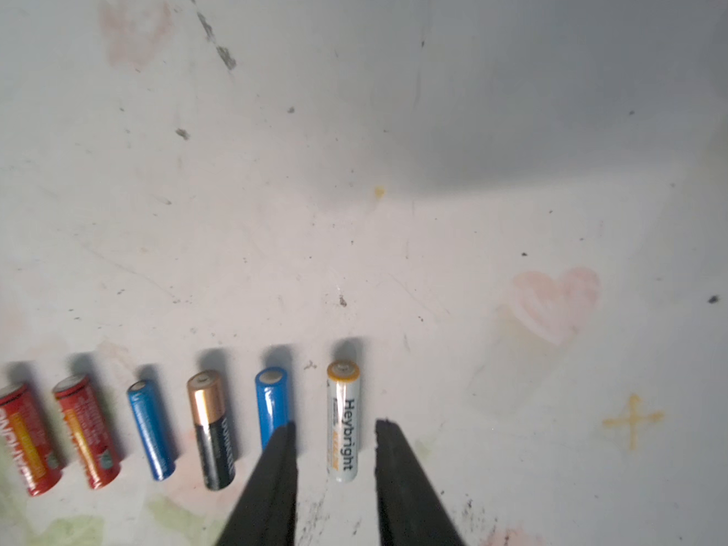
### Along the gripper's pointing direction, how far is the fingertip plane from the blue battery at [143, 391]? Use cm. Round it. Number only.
5

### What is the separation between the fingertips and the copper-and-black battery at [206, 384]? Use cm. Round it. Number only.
8

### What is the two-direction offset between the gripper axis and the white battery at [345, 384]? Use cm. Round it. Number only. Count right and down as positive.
1, 4

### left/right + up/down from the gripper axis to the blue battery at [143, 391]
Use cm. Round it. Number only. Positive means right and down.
-8, 5

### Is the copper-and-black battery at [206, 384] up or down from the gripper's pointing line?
down

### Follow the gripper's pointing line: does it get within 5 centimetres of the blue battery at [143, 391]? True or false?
False.

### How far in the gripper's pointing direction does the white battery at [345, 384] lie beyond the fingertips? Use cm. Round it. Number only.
5

